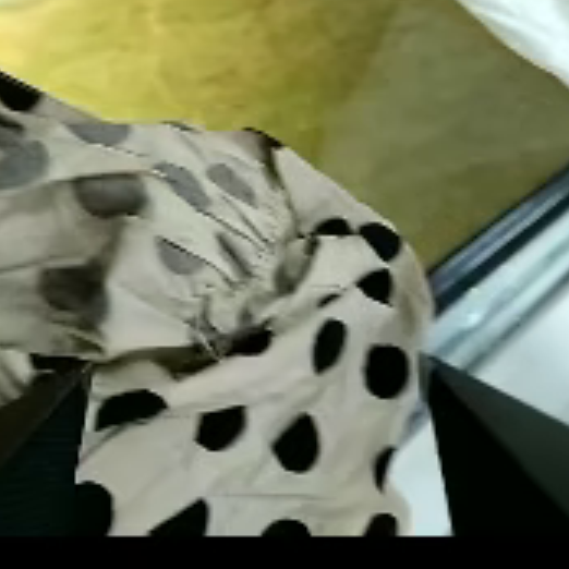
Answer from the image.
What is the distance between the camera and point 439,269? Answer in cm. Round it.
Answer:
51 cm
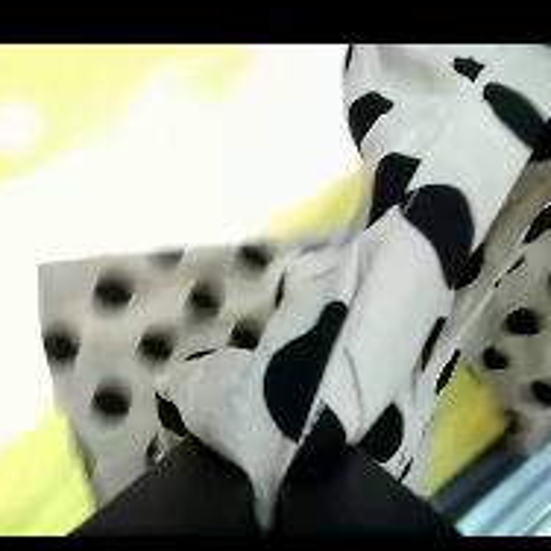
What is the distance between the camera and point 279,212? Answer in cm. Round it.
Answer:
51 cm
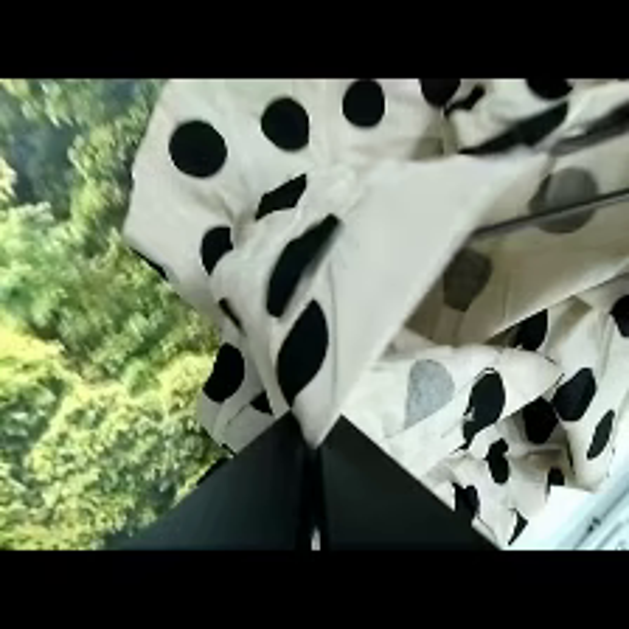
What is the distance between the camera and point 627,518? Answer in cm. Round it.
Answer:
48 cm
